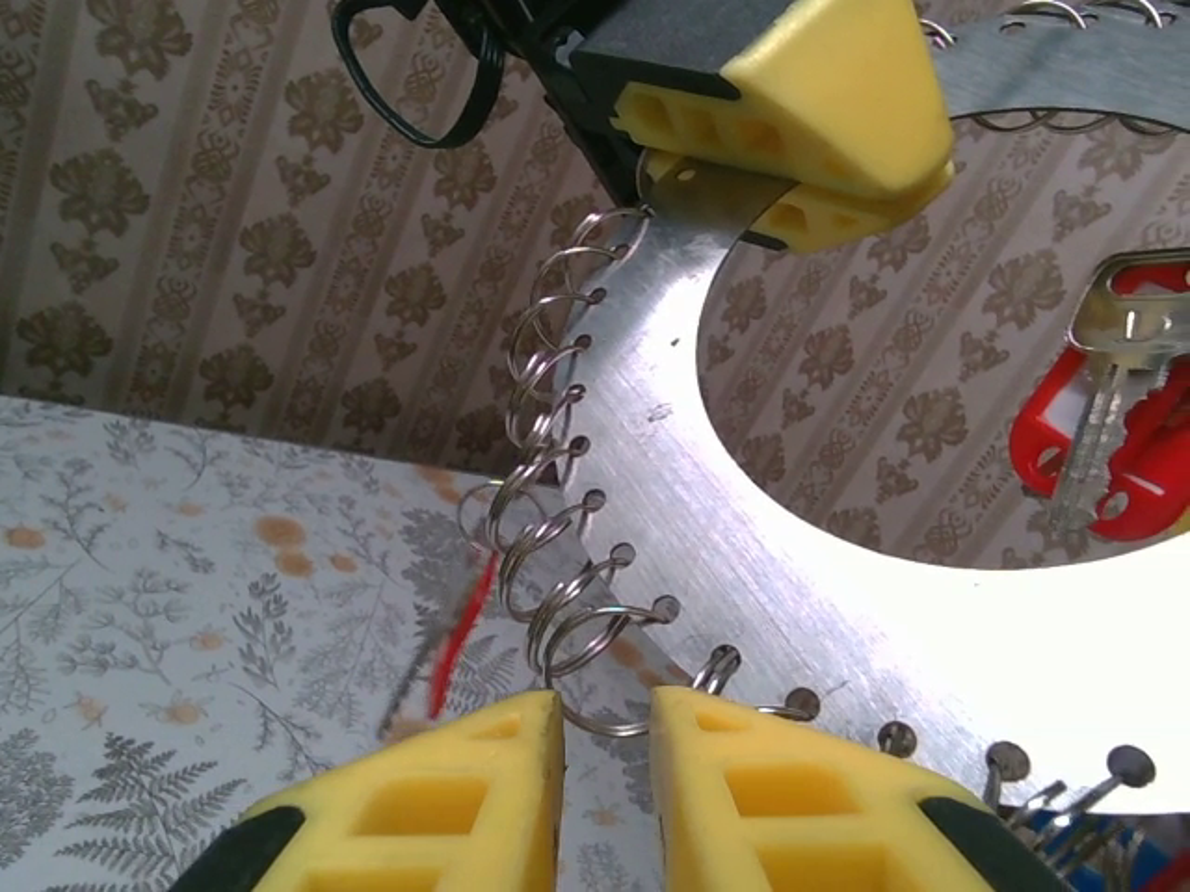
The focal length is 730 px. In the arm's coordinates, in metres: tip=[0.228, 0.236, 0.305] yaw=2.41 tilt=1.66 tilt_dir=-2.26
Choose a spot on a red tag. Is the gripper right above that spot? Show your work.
Red tag: pixel (1157, 469)
Where the gripper would land: below the picture
Gap right in the picture: about 0.076 m
Gap up in the picture: about 0.037 m
Picture right, in the arm's axes = (cos(yaw), sin(yaw)) = (cos(2.41), sin(2.41)) = (-0.744, 0.668)
Picture up, in the arm's axes = (-sin(yaw), cos(yaw)) = (-0.668, -0.744)
Move = gap right * picture right + gap up * picture up = 0.076 * (-0.744, 0.668) + 0.037 * (-0.668, -0.744) = (-0.081, 0.023) m
Goal = tip + move = (0.228, 0.236) + (-0.081, 0.023) = (0.147, 0.259) m
Length of the move = sqrt((-0.081)^2 + 0.023^2) = 0.084 m
Lined up (within 0.02 m)? 0.084 >= 0.02, so no
